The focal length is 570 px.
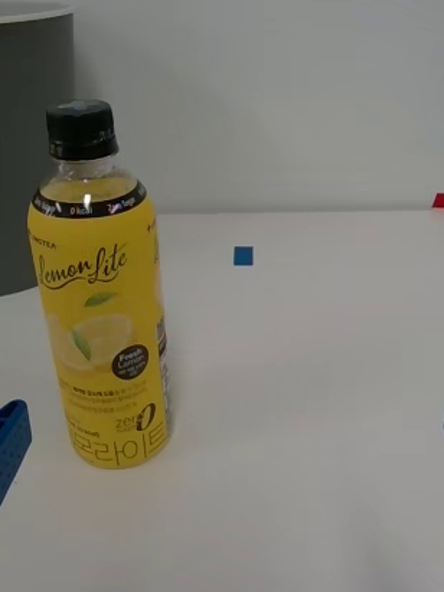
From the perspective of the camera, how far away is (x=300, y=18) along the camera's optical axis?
1.755 feet

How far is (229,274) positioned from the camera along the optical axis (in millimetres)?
529

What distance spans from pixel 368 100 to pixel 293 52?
9.5 cm

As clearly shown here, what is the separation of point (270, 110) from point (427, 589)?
1.510ft

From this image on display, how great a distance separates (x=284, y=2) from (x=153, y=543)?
0.480 m

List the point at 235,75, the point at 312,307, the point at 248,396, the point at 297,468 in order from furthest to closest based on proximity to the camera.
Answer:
the point at 235,75 > the point at 312,307 > the point at 248,396 > the point at 297,468

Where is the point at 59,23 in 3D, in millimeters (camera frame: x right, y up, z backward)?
(-125, 210, -423)

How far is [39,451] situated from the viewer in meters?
0.352

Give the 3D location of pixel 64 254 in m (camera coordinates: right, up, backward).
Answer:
(-0.072, 0.020, -0.261)

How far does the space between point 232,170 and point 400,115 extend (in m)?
0.190

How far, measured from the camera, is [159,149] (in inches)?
24.02

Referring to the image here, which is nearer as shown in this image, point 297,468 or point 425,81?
point 297,468

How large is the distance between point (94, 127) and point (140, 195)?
0.040 meters

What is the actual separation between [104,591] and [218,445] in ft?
0.341

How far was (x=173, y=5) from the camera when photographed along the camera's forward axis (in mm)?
529

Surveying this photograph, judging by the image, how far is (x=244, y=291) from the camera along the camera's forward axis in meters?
0.503

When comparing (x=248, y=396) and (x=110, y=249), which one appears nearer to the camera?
(x=110, y=249)

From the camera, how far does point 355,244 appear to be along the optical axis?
577mm

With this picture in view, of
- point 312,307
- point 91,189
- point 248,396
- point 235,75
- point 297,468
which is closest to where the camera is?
point 91,189

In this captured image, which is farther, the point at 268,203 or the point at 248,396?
the point at 268,203

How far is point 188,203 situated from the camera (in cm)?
64.6

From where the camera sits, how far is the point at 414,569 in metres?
0.285

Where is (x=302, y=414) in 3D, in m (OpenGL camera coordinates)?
(0.052, -0.076, -0.376)
